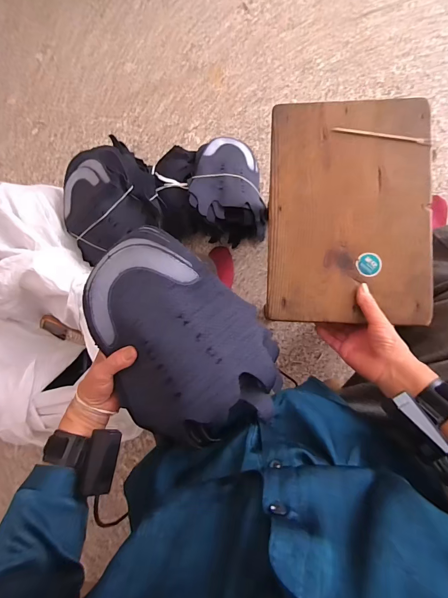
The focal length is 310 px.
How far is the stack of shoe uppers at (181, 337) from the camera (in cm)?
39.8
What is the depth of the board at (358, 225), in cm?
45.8
